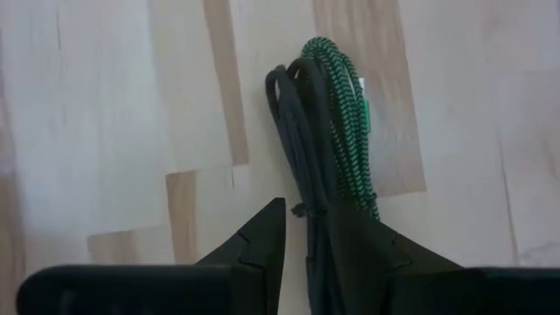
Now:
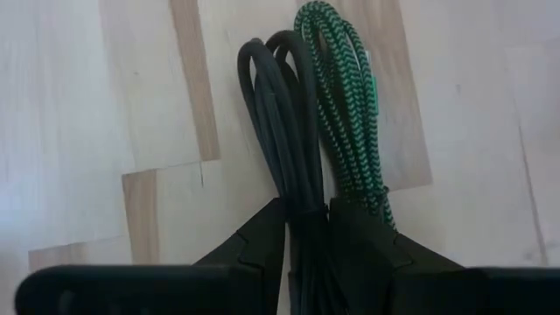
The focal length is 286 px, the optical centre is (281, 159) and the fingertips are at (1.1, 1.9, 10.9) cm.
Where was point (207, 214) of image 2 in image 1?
[236, 210]
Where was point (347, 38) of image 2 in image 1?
[345, 70]
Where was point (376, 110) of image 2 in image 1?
[368, 129]
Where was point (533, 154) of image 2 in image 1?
[510, 170]
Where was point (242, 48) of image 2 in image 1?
[269, 74]
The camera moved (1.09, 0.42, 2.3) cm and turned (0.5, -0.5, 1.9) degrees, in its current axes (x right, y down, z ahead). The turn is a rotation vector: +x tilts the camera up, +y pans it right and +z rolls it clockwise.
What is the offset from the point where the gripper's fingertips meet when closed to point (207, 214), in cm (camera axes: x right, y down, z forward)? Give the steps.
Match in image 1: (236, 210)
Lens distortion: small
Corrected for the turn = (236, 210) rotated by (-0.5, 0.5, -1.9) degrees = (240, 214)
Shift in x = 240 - 207 = 33 px
Pixels from centre = 240 - 281 = -41 px
Depth = (focal length × move right - pixels from centre × move ahead) / shift = (286 × 1.09 - (-41) × 2.3) / 33 = (311.74 - (-94.3)) / 33 = 406.04 / 33 = 12.3 cm
Right of the camera = (x - centre x) × depth / focal length = (207 - 281) × 12.3 / 286 = -3.2 cm
Down from the camera = (y - centre y) × depth / focal length = (214 - 159) × 12.3 / 286 = 2.4 cm
From the fingertips = (right, down, depth) - fingertips = (-3.2, 2.4, 12.3) - (1.1, 1.9, 10.9) = (-4.3, 0.5, 1.4) cm
Between the fingers? maybe
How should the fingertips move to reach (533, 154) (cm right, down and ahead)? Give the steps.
Match in image 1: (510, 170)
Lens distortion: small
Corrected for the turn = (510, 170) rotated by (-0.5, 0.5, -1.9) degrees = (514, 165)
Shift in x = 514 - 533 = -19 px
Pixels from centre = 514 - 281 = 233 px
Depth = (focal length × move right - pixels from centre × move ahead) / shift = (286 × 1.09 - 233 × 2.3) / (-19) = (311.74 - 535.9) / (-19) = -224.16 / (-19) = 11.8 cm
Right of the camera = (x - centre x) × depth / focal length = (533 - 281) × 11.8 / 286 = 10.4 cm
Down from the camera = (y - centre y) × depth / focal length = (154 - 159) × 11.8 / 286 = -0.2 cm
From the fingertips = (right, down, depth) - fingertips = (10.4, -0.2, 11.8) - (1.1, 1.9, 10.9) = (9.3, -2.1, 0.9) cm
Between the fingers? no
